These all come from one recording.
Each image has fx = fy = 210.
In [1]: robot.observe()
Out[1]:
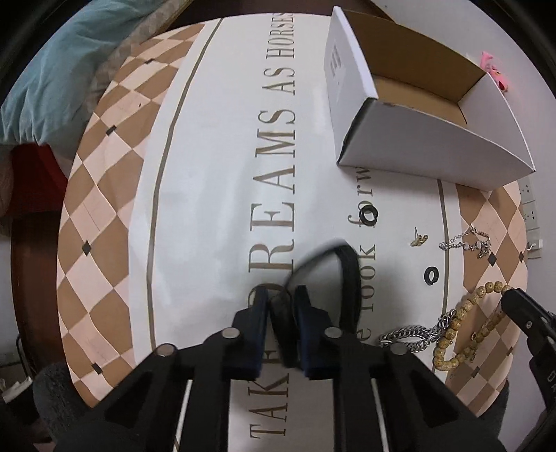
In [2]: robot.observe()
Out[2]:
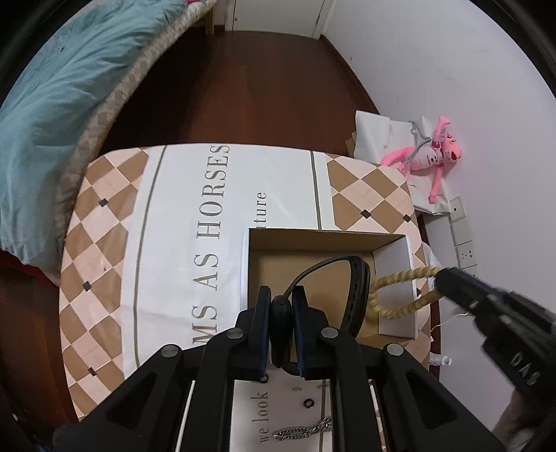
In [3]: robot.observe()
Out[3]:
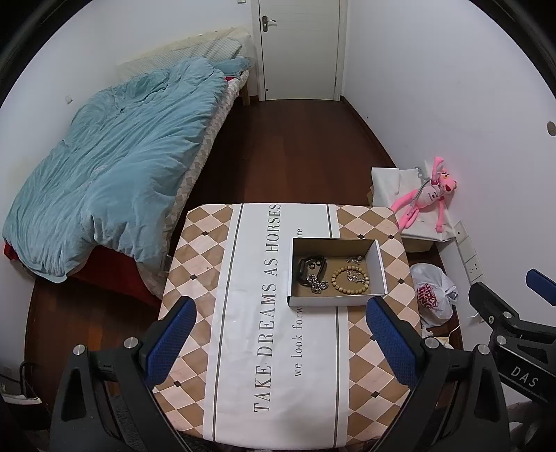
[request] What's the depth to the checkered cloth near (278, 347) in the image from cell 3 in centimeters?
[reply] The camera is 36 cm from the checkered cloth near (278, 347) in the image from cell 3.
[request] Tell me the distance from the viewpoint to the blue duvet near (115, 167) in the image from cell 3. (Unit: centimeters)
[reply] That's 44 cm.
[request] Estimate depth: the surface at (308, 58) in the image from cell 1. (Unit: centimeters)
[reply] It's about 16 cm away.
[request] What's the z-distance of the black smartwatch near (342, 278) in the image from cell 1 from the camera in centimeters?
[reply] 13 cm.
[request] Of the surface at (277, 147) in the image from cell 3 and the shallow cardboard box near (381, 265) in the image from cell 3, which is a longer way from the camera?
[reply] The surface at (277, 147) in the image from cell 3, by depth.
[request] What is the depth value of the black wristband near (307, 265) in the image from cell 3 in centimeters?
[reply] I'd say 46 cm.
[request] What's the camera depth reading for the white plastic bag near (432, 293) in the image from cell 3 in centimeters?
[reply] It's roughly 65 cm from the lens.
